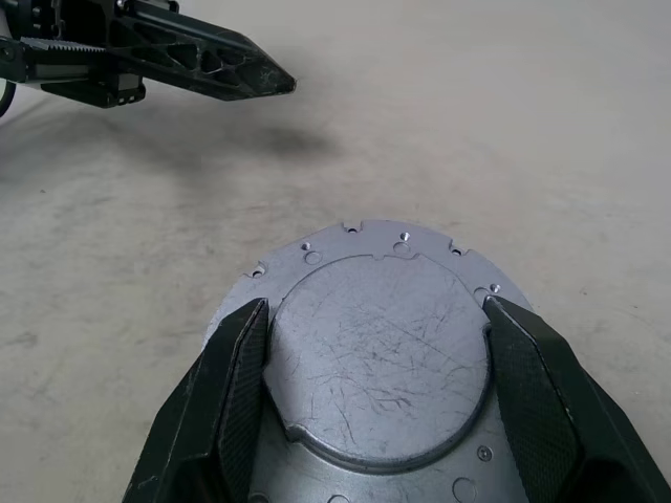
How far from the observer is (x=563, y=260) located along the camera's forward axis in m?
0.15

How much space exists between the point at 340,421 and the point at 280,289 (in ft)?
0.12

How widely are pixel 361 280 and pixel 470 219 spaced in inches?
2.93

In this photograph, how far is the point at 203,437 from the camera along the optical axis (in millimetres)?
63

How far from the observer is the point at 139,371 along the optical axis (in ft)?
0.41

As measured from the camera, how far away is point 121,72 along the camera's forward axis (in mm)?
158

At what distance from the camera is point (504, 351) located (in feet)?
0.29

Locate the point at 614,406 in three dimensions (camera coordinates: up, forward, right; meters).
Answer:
(-0.025, 0.067, 0.047)

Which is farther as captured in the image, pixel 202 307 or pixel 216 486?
pixel 202 307

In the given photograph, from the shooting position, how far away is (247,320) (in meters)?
0.09

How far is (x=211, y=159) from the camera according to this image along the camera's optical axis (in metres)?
0.20

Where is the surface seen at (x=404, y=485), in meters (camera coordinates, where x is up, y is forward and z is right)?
(-0.046, 0.081, 0.015)

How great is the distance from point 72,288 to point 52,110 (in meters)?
0.15

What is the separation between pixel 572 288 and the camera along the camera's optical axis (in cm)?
13.8

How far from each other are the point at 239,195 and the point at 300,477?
4.97 inches

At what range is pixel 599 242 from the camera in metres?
0.15

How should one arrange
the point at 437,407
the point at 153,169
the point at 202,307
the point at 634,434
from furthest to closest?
the point at 153,169
the point at 202,307
the point at 437,407
the point at 634,434

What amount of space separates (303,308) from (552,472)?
0.200ft

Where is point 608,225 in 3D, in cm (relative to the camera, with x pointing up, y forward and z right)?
(1.0, 15.6, 10.6)

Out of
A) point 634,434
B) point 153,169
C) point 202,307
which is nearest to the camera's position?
point 634,434

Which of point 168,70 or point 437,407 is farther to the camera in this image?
point 168,70

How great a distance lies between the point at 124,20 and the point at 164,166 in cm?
6.6

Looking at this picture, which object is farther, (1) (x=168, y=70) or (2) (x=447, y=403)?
(1) (x=168, y=70)
